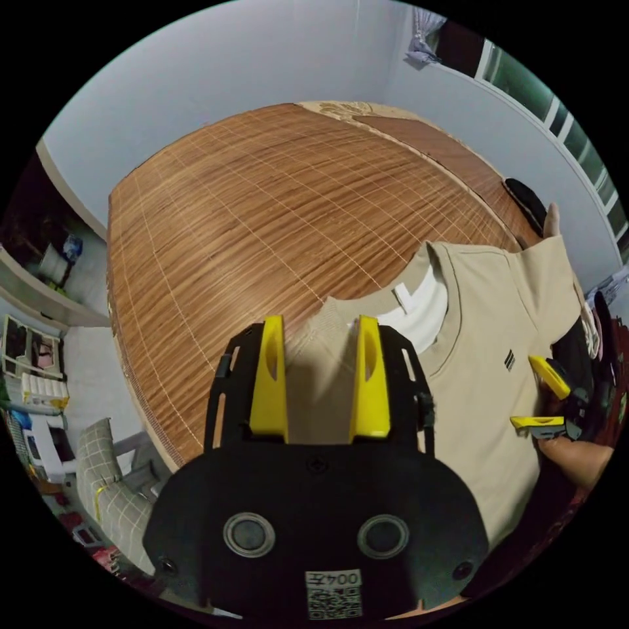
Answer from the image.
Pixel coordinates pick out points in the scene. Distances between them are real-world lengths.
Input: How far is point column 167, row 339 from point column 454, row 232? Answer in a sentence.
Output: The distance of point column 167, row 339 from point column 454, row 232 is about 20.0 inches.
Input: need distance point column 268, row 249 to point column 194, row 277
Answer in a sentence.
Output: The real-world distance between point column 268, row 249 and point column 194, row 277 is approximately 4.4 inches.
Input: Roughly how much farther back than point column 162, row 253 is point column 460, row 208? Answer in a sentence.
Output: The difference in camera distance, point column 460, row 208 minus point column 162, row 253, is 3.1 inches.
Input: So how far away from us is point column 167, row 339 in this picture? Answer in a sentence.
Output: Looking through the camera, point column 167, row 339 is about 7.5 inches away.
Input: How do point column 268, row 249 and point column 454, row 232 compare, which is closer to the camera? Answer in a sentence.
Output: Of point column 454, row 232 and point column 268, row 249, the one nearer the lens is point column 268, row 249.
